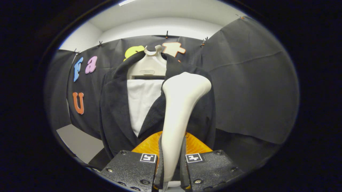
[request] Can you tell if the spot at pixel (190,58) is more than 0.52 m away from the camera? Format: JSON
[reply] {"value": true}
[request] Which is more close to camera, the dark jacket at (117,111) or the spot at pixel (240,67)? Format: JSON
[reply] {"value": "dark jacket at (117,111)"}
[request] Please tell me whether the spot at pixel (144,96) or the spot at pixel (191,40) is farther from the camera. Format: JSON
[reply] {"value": "spot at pixel (191,40)"}
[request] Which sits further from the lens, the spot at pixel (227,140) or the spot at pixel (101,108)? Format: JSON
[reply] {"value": "spot at pixel (227,140)"}
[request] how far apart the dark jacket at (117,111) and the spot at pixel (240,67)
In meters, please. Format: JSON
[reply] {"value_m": 0.527}
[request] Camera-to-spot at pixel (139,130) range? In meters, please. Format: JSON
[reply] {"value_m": 0.205}
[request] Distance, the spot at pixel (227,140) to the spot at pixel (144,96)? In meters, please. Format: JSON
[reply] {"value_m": 0.452}
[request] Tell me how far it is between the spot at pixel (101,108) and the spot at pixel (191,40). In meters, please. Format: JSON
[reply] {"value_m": 0.960}
